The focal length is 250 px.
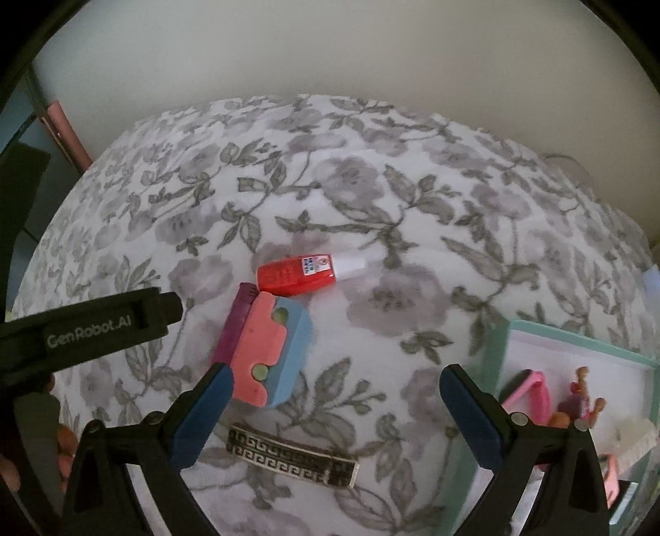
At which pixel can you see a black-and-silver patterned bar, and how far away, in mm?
(293, 457), 123 mm

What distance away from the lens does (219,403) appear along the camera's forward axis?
8.9 centimetres

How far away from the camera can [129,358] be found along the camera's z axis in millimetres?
167

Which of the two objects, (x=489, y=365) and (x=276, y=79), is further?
(x=276, y=79)

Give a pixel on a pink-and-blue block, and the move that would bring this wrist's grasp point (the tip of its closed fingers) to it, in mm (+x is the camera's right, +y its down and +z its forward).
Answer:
(268,350), offset (-41, 0, 17)

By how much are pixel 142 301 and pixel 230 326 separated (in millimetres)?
86

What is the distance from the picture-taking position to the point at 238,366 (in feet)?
0.468

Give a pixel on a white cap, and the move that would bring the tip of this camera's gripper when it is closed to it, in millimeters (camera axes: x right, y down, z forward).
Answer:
(349,264), offset (9, -54, 44)

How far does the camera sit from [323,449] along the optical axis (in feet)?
0.451

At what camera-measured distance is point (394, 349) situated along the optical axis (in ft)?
0.527

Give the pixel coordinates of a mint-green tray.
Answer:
(577,338)

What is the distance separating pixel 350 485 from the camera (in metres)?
0.114

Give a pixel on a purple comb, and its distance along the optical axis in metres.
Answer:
(235,325), 0.163 metres

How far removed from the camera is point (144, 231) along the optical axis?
228 mm

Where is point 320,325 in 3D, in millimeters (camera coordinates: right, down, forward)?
(-9, 24, 171)

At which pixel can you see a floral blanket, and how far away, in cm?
(371, 231), 19.9 cm

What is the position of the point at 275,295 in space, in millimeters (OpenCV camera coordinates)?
(-38, 4, 162)

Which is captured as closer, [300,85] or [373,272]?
[373,272]

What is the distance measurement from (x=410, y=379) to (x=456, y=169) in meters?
0.216

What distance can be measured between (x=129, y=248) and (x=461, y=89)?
489mm

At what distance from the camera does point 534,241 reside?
0.605 ft

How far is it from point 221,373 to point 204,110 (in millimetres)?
511

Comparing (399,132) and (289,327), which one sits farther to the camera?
(399,132)
